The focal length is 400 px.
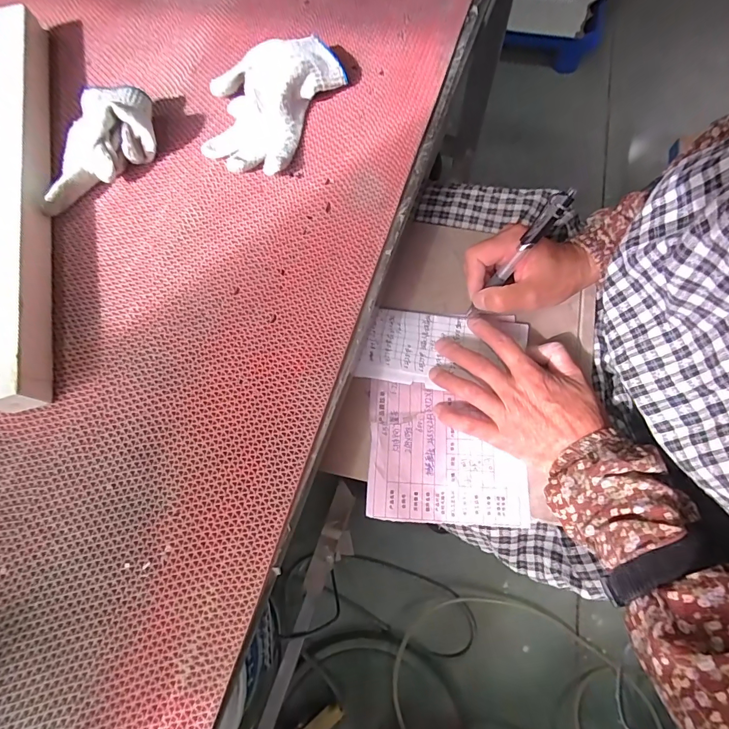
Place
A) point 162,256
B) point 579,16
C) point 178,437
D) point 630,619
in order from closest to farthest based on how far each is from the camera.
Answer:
point 630,619 < point 178,437 < point 162,256 < point 579,16

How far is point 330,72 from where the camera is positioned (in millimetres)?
416

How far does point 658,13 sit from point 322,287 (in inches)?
61.07

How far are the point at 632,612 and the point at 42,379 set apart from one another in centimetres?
48.3

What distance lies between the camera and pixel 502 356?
363 mm

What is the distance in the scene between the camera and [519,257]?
34.2 cm

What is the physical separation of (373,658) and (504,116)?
1.451 metres

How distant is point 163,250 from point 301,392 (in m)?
0.205

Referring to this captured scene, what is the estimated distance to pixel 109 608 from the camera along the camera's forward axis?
0.295 metres

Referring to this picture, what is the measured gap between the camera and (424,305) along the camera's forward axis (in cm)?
41.7

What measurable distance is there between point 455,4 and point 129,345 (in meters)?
0.523

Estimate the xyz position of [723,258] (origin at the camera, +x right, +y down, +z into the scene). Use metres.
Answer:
(0.194, -0.057, 0.209)

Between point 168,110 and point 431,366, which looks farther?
point 168,110

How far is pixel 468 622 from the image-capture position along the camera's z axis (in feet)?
2.886

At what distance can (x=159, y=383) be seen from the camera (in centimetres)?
34.7

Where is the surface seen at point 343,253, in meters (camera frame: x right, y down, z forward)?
(-0.020, -0.106, 0.377)

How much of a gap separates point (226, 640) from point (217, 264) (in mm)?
310

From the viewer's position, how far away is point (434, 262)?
43.3 centimetres

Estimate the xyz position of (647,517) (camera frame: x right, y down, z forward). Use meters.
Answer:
(0.197, 0.107, 0.272)

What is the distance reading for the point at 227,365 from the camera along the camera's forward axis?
349 mm

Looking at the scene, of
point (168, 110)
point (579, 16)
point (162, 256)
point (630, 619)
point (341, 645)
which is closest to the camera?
point (630, 619)

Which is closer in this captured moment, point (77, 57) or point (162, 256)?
point (162, 256)
